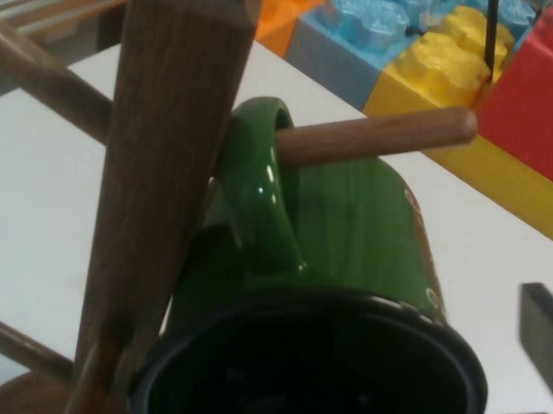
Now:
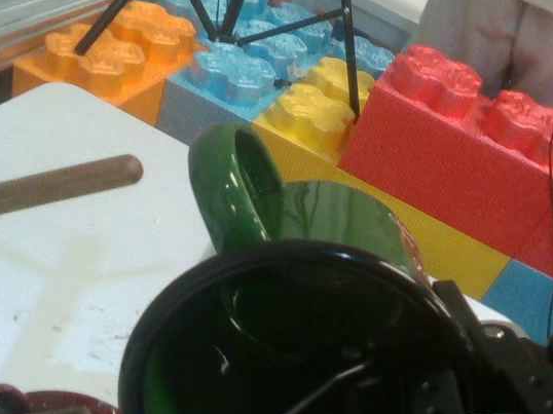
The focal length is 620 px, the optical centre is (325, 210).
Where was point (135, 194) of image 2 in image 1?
hidden
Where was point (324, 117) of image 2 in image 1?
[458, 72]
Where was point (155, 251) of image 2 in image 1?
hidden
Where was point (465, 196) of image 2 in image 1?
out of view
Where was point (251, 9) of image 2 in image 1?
out of view
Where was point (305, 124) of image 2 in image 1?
[438, 78]
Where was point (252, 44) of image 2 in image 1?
out of view
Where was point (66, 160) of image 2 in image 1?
hidden
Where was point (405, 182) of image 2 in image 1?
[543, 150]
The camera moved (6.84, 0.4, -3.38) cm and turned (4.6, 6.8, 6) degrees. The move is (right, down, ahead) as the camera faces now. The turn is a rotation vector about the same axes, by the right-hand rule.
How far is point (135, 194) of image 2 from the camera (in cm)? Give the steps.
Match in image 1: hidden, so can't triangulate
Estimated depth ≈ 60.7 cm
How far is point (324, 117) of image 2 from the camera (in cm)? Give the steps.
Match in image 1: (458, 72)
Lens distortion: small
Without the rotation = (458, 72) rotated by (-4.6, -6.8, -6) degrees = (369, 116)
Disparity in x = 369 - 324 = 45 px
Pixels from centre = 369 - 325 = 44 px
Depth = (focal length * move right - pixels from centre * move ahead) / disparity = (620 * 6.84 - 44 * (-3.38)) / 45 = (4240.8 - (-148.72)) / 45 = 4389.52 / 45 = 97.5 cm
